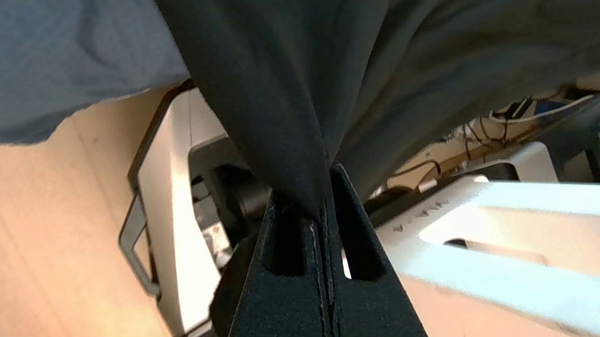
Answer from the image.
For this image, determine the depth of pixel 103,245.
The camera is 81.5 cm from pixel 103,245.
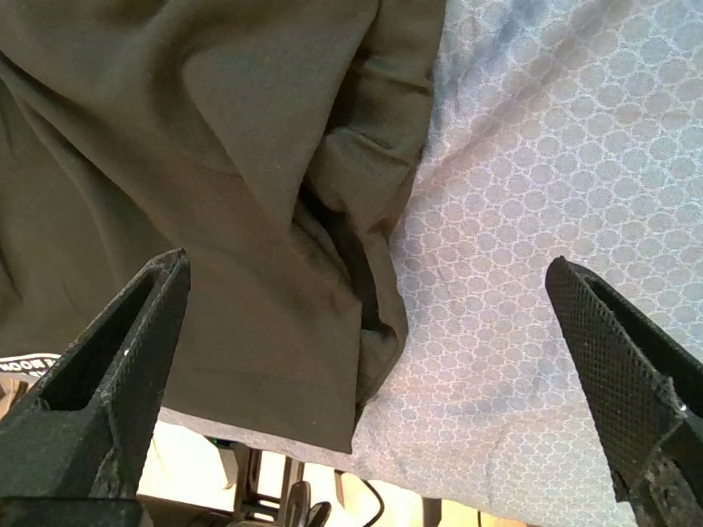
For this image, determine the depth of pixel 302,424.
The camera is 24.4 cm from pixel 302,424.
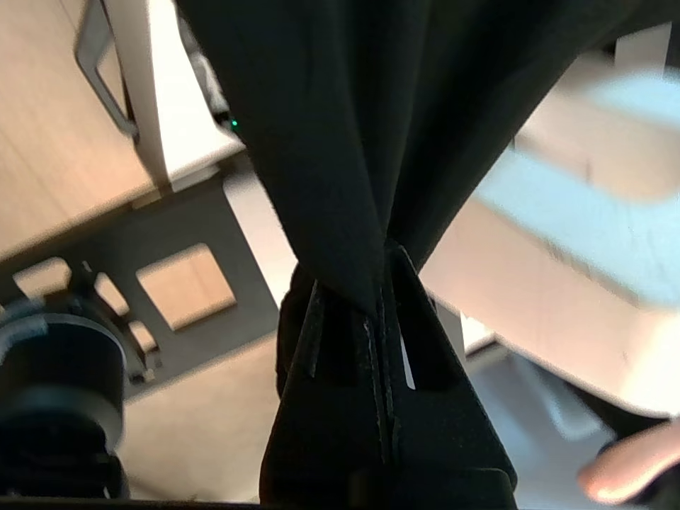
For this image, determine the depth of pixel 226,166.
The camera is 30.6 cm from pixel 226,166.
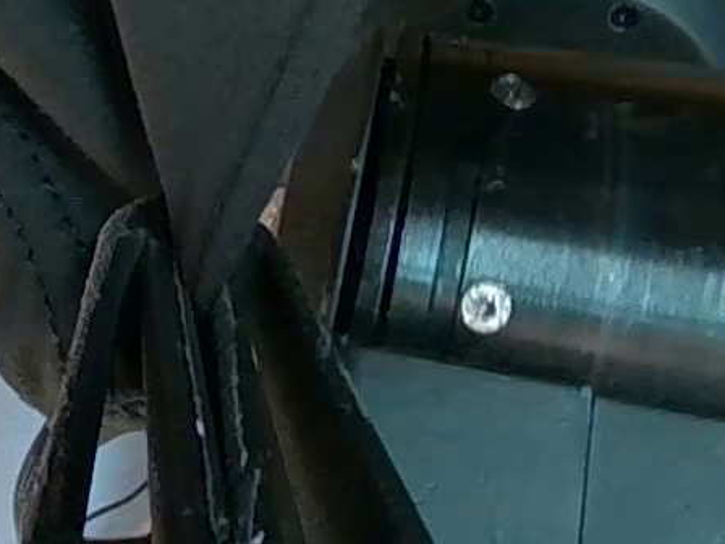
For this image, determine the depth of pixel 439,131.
The camera is 14.8 cm from pixel 439,131.
